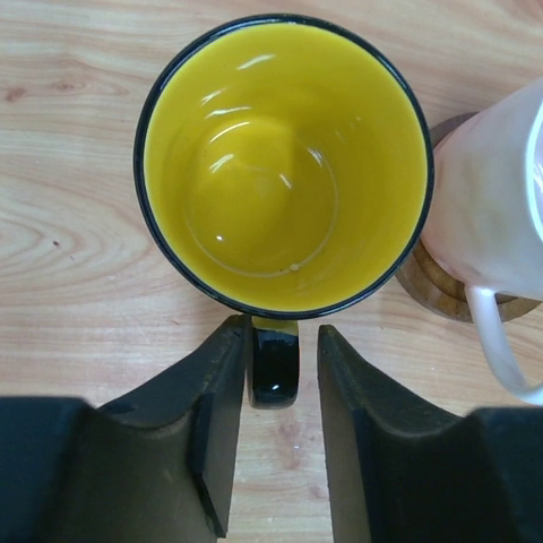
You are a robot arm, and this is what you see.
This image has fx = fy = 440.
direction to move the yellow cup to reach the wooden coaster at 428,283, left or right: right
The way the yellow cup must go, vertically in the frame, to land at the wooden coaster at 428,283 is down.
